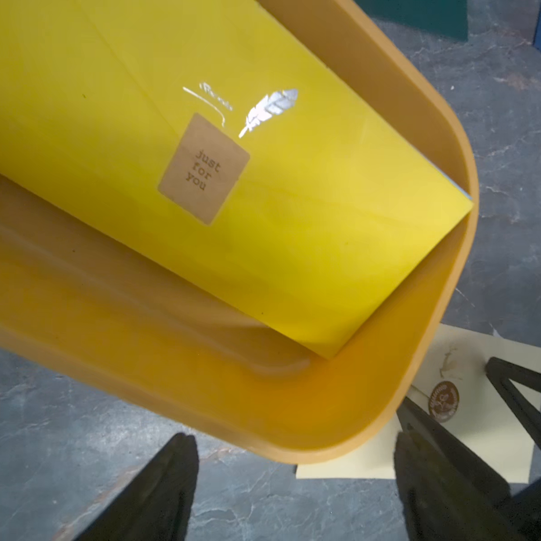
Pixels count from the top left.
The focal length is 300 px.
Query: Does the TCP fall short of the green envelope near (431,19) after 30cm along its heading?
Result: no
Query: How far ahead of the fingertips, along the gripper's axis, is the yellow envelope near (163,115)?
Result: 6.9cm more.
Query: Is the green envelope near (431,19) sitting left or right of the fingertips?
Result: Pretty sure it's right.
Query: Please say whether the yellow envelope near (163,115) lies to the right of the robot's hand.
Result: no
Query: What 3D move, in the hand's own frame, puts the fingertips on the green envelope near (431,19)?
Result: Using the gripper's own axes, the move from the fingertips to the green envelope near (431,19) is 9.6cm to the right, 14.0cm up and 20.0cm forward.
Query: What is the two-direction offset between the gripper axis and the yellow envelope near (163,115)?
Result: The gripper should go 5.1cm to the left and 8.6cm up.
